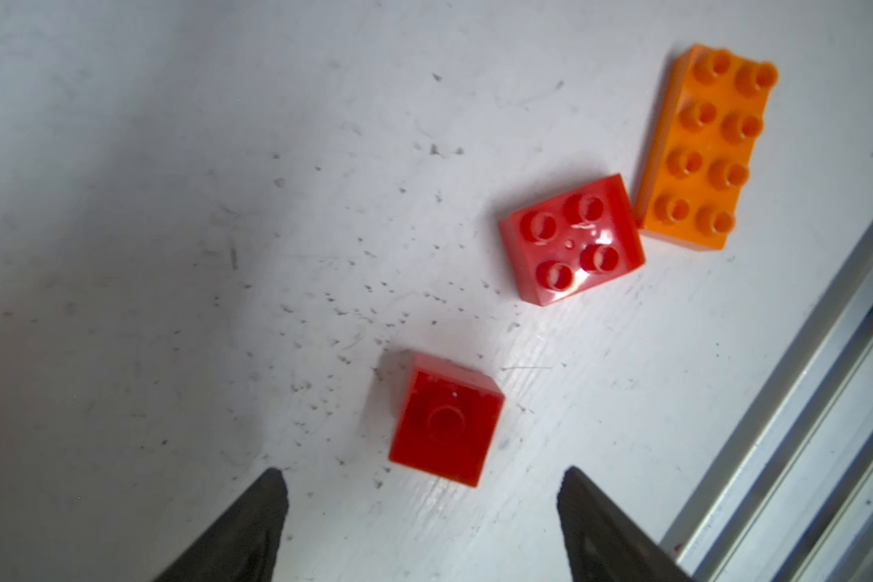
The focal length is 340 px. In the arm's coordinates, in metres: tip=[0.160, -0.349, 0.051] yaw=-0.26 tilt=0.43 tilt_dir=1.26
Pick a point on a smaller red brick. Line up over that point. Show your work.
Smaller red brick: at (445, 418)
Spot straight below the gripper: (418, 451)
Gap right in the image ≈ 0.009 m
Gap up in the image ≈ 0.011 m
Image right, in the arm's axes = (cos(yaw), sin(yaw)) = (cos(-0.26), sin(-0.26)) = (0.966, -0.257)
Image up, in the arm's axes = (-sin(yaw), cos(yaw)) = (0.257, 0.966)
Move = gap right × image right + gap up × image up = 0.009 × (0.966, -0.257) + 0.011 × (0.257, 0.966) = (0.012, 0.008) m
New position = tip + move = (0.160, -0.349) + (0.012, 0.008) = (0.172, -0.341) m
Distance to move = √(0.012² + 0.008²) = 0.014 m
Lined up already (within 0.02 m)? 0.014 < 0.02, so yes
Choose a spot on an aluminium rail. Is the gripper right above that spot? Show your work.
Aluminium rail: at (796, 413)
Spot straight below the gripper: (418, 451)
Gap right in the image ≈ 0.154 m
Gap up in the image ≈ 0.002 m
Image right, in the arm's axes = (cos(yaw), sin(yaw)) = (cos(-0.26), sin(-0.26)) = (0.966, -0.257)
Image up, in the arm's axes = (-sin(yaw), cos(yaw)) = (0.257, 0.966)
Move = gap right × image right + gap up × image up = 0.154 × (0.966, -0.257) + 0.002 × (0.257, 0.966) = (0.149, -0.038) m
New position = tip + move = (0.160, -0.349) + (0.149, -0.038) = (0.309, -0.387) m
Distance to move = √(0.149² + (-0.038)²) = 0.154 m
Lined up (within 0.02 m)? 0.154 ≥ 0.02, so no
